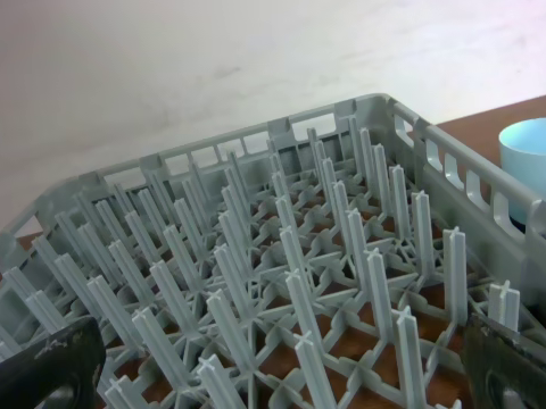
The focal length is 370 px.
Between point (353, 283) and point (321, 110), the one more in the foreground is point (353, 283).
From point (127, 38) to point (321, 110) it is 30.1 cm.
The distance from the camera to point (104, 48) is 54.7 cm.
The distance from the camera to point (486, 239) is 29.4 cm.
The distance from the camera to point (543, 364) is 6.6 cm.
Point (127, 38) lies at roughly 54.2 cm from the camera.
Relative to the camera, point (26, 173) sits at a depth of 63.0 cm.
